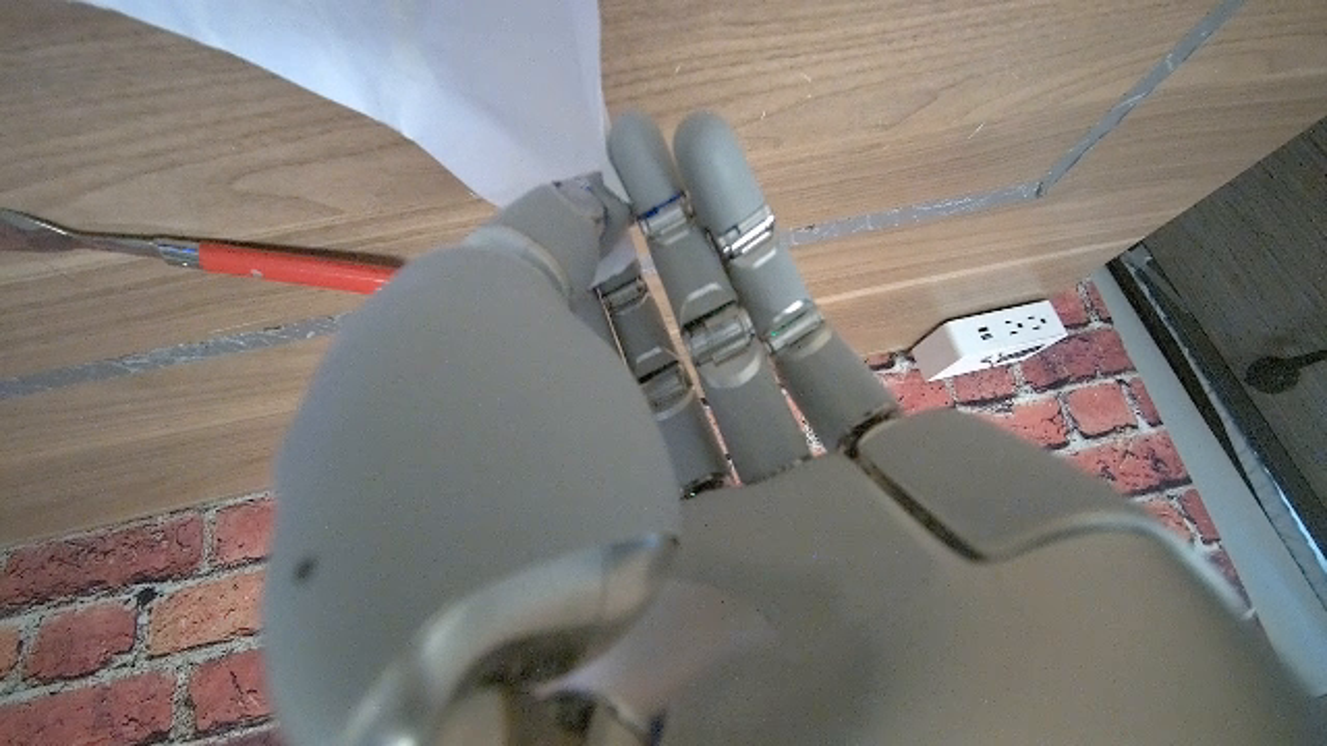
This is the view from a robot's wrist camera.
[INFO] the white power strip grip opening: 6.1 centimeters
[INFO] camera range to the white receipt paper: 16.6 centimeters
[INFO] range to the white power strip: 53.8 centimeters
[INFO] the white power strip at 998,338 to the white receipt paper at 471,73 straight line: 60.0 centimeters
